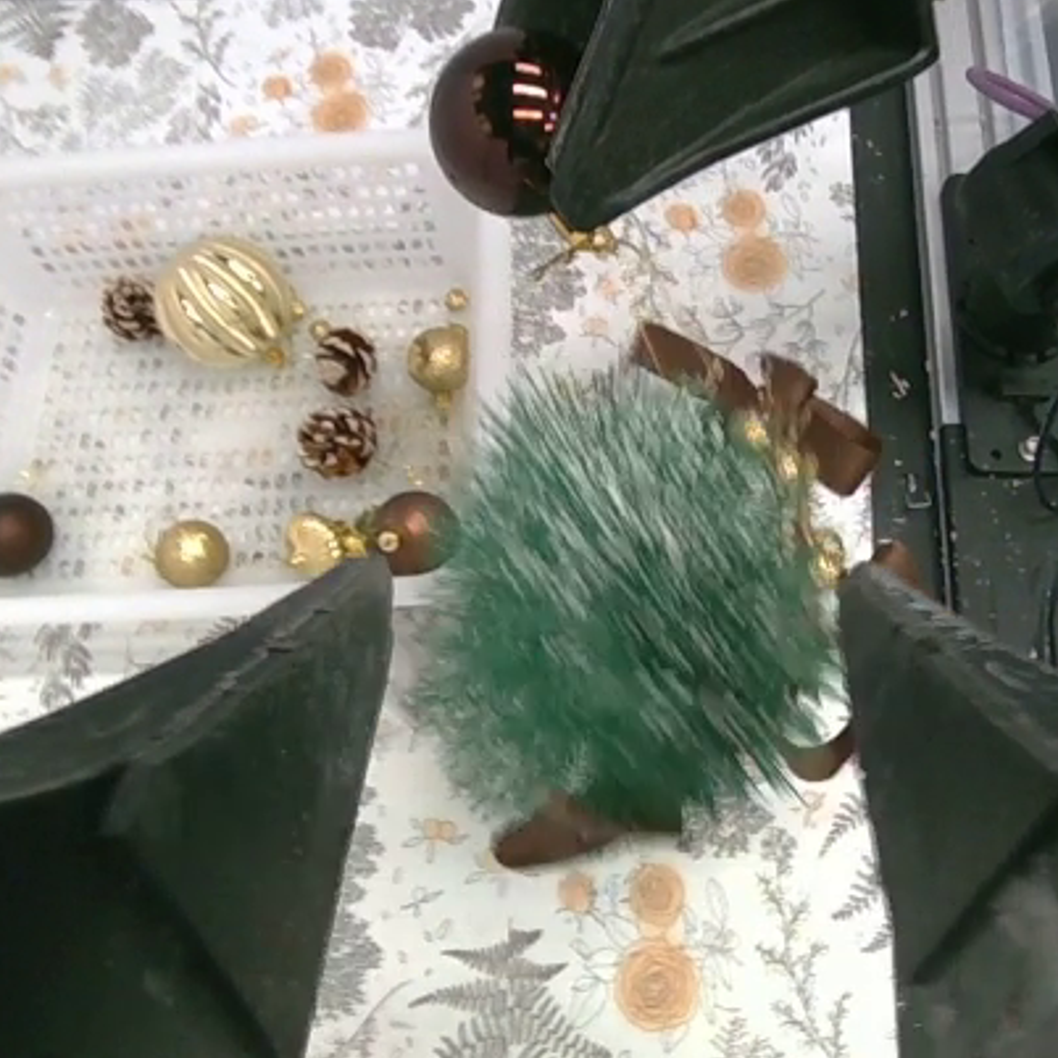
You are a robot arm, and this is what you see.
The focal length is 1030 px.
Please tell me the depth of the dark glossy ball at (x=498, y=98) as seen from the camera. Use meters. 0.195 meters
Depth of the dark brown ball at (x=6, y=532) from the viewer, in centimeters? 55.3 centimeters
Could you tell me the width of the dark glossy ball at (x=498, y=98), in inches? 1.0 inches
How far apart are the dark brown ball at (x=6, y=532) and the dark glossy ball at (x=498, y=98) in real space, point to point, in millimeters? 486 millimeters
